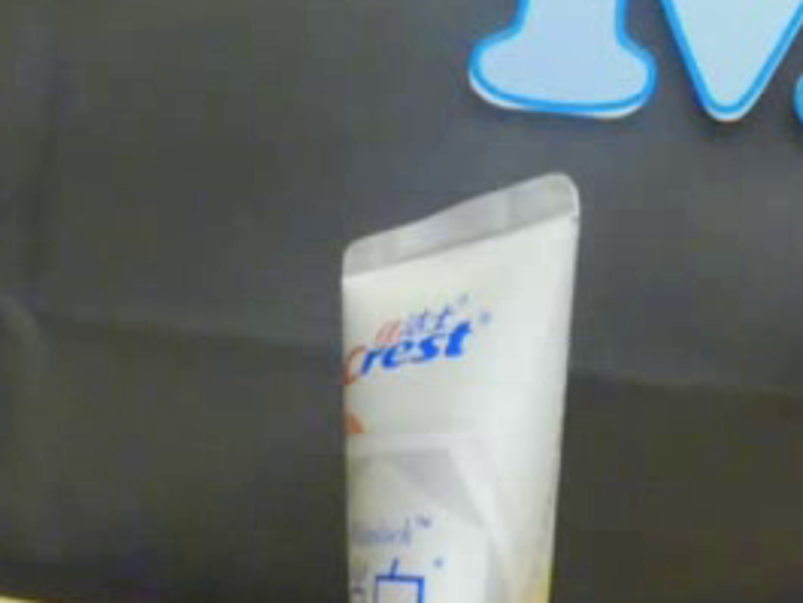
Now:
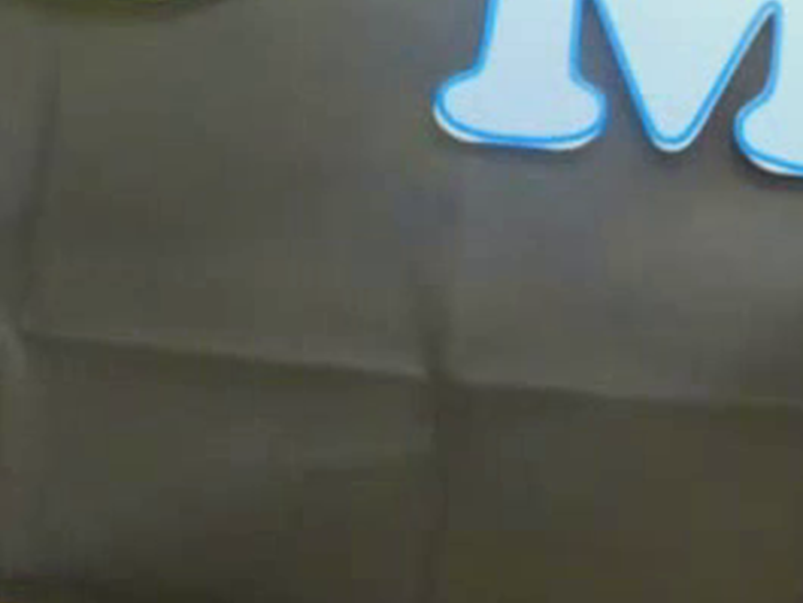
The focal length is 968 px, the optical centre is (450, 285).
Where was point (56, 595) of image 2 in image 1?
[84, 578]
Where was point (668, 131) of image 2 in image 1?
[723, 99]
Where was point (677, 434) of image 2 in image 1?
[723, 422]
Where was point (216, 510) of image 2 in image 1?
[244, 495]
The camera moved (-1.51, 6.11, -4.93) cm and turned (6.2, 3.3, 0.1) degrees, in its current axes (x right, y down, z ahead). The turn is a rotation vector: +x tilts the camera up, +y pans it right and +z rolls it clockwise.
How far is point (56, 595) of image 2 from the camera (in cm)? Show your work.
Same point in image 1: (84, 578)
Lens distortion: too large to triangulate
Estimated depth: about 74.8 cm
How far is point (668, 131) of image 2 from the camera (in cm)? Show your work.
Same point in image 1: (723, 99)
Lens distortion: too large to triangulate
Estimated depth: about 76.9 cm
